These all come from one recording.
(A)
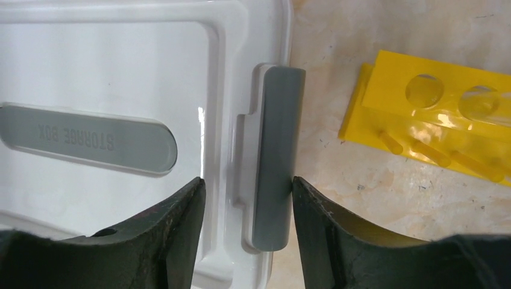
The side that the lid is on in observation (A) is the left.
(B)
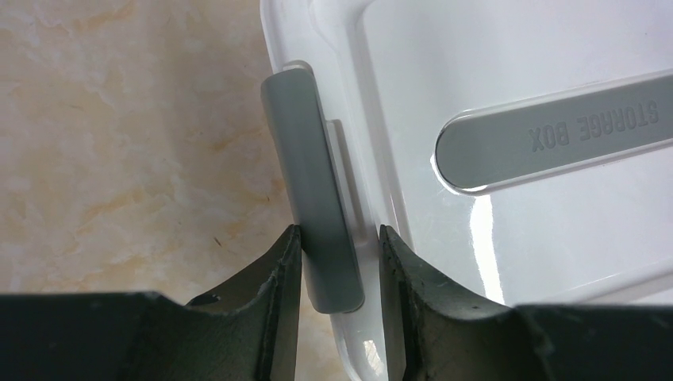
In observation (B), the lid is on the right.
